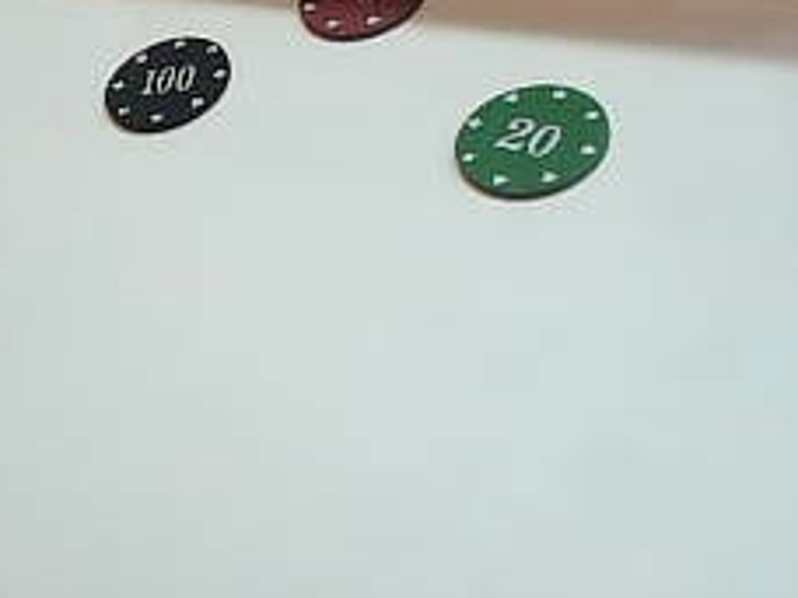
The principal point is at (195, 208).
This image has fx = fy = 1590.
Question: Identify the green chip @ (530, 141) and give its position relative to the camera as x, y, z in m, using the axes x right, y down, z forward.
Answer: (0.084, -0.017, 0.400)

